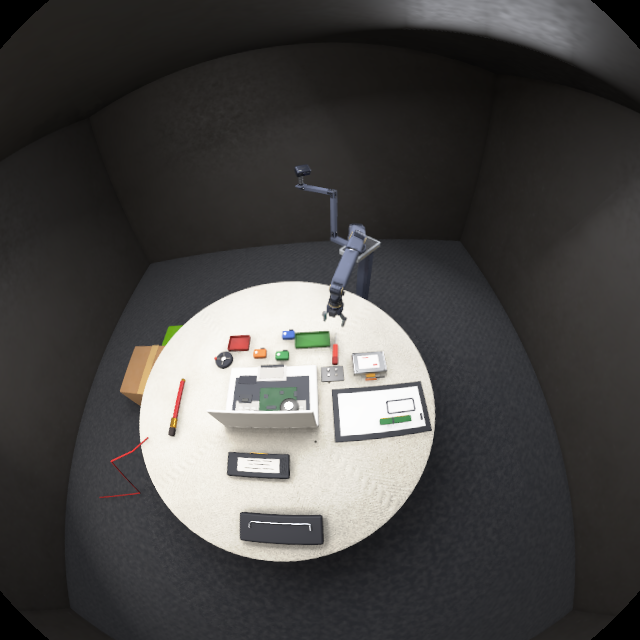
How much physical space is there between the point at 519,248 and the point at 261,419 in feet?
9.435

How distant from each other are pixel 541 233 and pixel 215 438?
10.097 feet

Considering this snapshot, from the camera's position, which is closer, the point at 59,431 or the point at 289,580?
the point at 289,580

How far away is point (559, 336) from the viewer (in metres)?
1.574

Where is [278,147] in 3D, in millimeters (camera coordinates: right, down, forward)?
(-458, -1905, 2317)

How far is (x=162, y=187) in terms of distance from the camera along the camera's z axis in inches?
97.80

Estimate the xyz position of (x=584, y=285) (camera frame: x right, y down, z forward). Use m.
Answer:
(2.165, -0.282, 1.237)

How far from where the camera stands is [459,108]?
1.834 meters

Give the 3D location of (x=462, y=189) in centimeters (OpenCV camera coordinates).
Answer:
(189.0, -173.1, 267.2)

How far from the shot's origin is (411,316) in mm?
2457

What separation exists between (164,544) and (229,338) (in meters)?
1.803

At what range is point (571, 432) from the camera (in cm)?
128.1

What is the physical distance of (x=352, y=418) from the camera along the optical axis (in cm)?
114.5

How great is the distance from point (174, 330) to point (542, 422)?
377.2 cm

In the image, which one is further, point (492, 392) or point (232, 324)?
point (492, 392)

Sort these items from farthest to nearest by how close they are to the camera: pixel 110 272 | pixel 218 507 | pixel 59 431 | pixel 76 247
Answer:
pixel 110 272
pixel 76 247
pixel 59 431
pixel 218 507

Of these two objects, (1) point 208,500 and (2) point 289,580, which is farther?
(2) point 289,580

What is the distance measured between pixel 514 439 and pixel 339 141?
3.407m

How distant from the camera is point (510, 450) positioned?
4.914 ft

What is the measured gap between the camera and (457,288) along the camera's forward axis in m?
2.688

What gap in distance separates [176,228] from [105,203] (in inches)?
44.90

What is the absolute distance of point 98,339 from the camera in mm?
2241

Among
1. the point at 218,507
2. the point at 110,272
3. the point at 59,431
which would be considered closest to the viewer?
the point at 218,507
